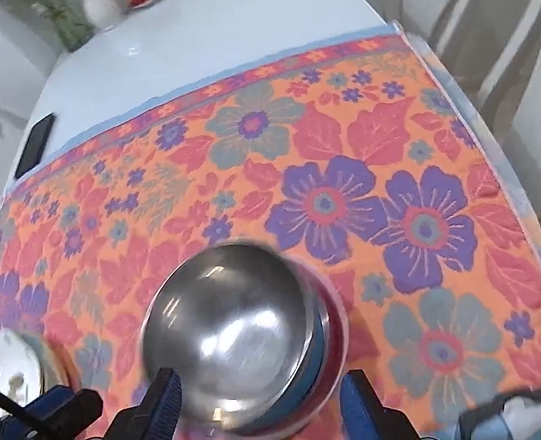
> What's the depth of the spot at (72, 240) in this frame?
A) 167 centimeters
B) 43 centimeters
C) 22 centimeters
D) 85 centimeters
B) 43 centimeters
> The spot at (362, 167) — depth?
A) 35 centimeters
B) 74 centimeters
C) 157 centimeters
D) 16 centimeters
A) 35 centimeters
> How far does the camera sit from the spot at (19, 423)?
A) 14 centimeters
B) 25 centimeters
A) 14 centimeters
